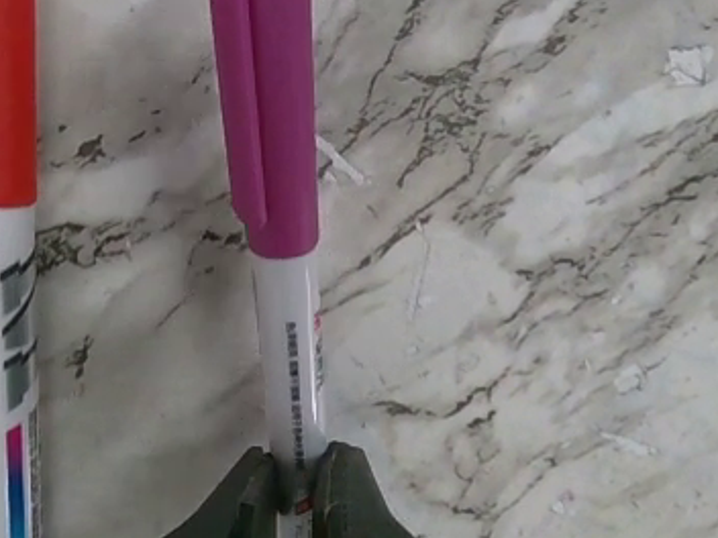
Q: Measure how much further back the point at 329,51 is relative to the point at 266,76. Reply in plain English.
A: Estimated 3.5 centimetres.
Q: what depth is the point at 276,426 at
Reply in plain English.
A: Its depth is about 13.1 centimetres.
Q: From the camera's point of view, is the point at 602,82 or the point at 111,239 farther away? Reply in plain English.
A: I think the point at 602,82.
